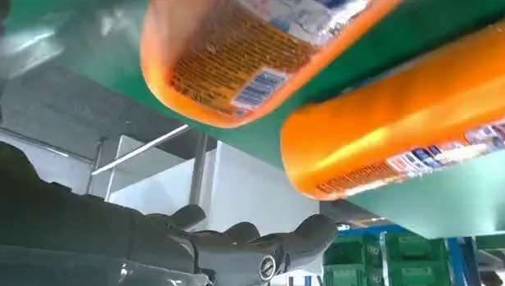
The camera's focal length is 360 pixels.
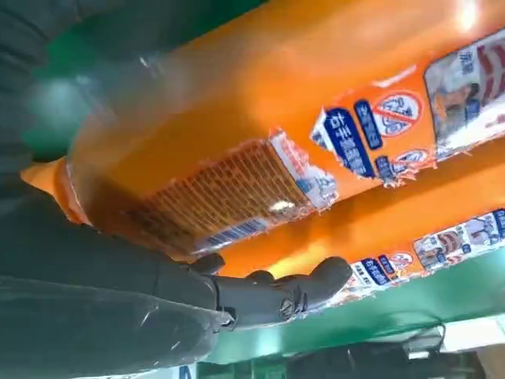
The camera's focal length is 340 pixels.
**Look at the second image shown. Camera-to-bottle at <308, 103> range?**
Approximately 9.8 centimeters.

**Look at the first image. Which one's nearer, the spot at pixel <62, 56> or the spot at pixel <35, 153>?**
The spot at pixel <62, 56>.

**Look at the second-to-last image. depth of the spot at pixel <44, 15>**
Approximately 22.3 centimeters.

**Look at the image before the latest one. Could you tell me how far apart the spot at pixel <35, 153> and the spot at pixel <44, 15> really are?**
Approximately 203.2 centimeters.

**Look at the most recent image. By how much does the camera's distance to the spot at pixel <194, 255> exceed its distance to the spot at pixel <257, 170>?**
Approximately 3.8 centimeters.

